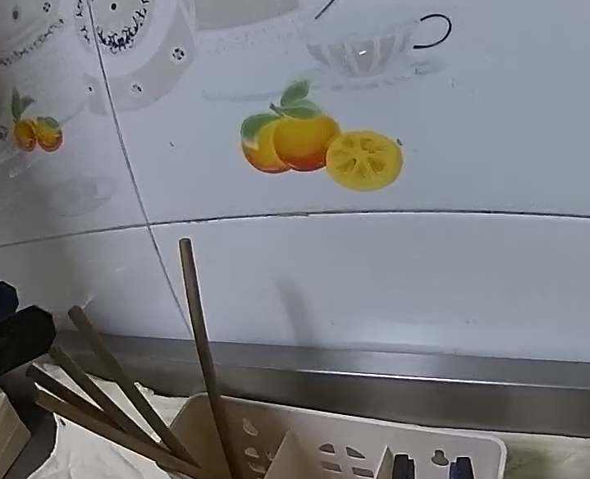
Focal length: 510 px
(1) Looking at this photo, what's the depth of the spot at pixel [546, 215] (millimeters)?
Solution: 260
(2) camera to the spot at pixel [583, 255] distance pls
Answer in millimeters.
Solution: 261
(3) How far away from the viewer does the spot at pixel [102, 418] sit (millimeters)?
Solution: 239
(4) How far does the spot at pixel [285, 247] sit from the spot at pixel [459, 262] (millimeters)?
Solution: 116
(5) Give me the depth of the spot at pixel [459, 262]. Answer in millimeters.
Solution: 297
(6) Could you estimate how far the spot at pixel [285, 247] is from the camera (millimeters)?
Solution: 342
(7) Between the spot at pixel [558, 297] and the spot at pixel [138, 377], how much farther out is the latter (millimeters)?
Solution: 152
